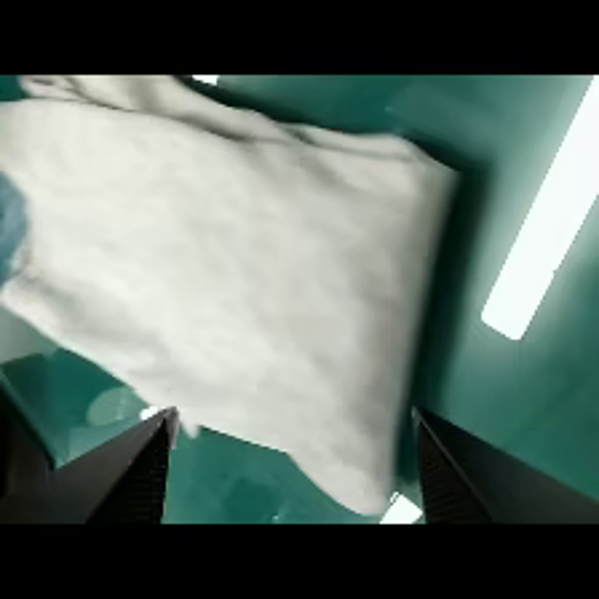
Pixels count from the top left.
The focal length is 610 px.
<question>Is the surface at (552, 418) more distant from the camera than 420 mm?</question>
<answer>no</answer>
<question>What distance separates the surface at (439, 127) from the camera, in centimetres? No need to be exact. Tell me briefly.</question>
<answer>The surface at (439, 127) is at a depth of 20 cm.</answer>
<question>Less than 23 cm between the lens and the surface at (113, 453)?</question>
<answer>yes</answer>
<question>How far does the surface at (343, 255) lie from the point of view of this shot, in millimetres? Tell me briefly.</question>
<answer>The surface at (343, 255) has a depth from the camera of 206 mm.</answer>
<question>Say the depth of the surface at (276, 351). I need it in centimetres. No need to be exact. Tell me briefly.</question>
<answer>Looking through the camera, the surface at (276, 351) is about 24 cm away.</answer>
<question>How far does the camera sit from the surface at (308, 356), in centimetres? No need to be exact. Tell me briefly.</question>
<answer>The surface at (308, 356) has a depth from the camera of 23 cm.</answer>
